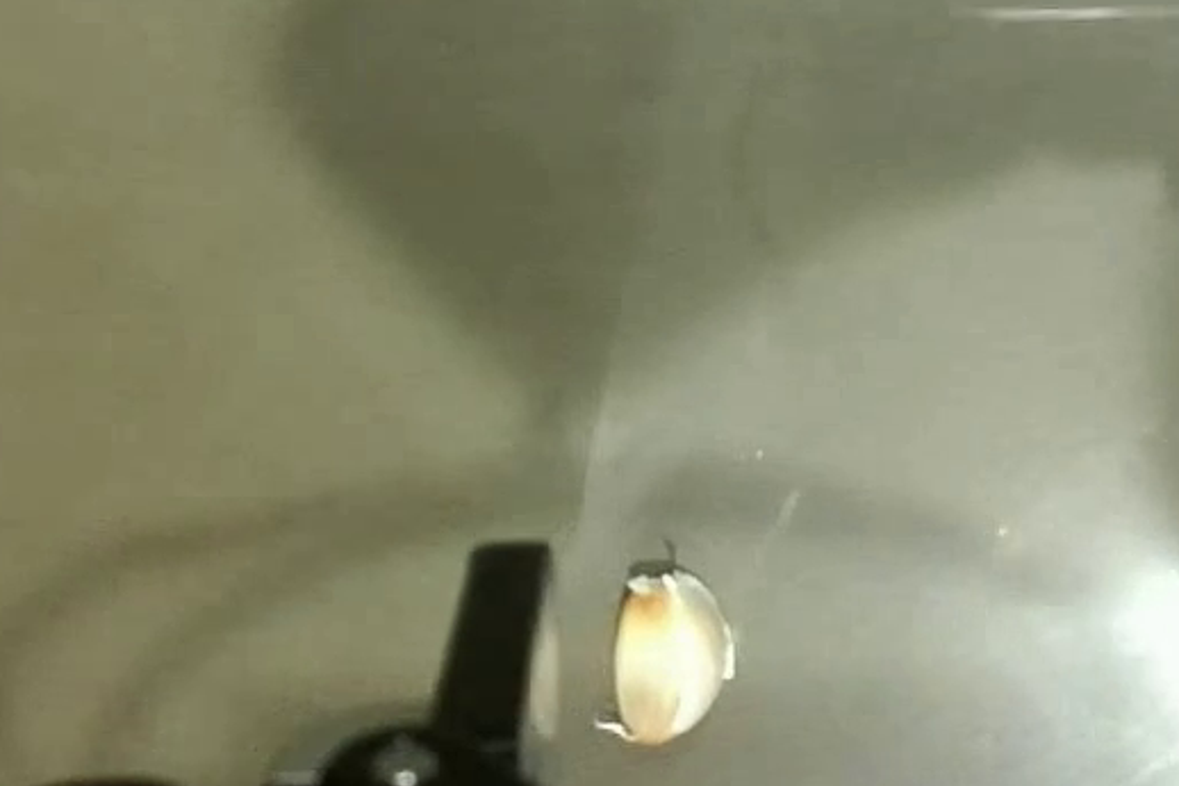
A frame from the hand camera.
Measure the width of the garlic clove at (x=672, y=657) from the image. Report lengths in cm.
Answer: ~2.2 cm.
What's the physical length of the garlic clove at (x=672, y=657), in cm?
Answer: ~3.2 cm.
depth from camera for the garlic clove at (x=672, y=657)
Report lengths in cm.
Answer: ~29.1 cm.
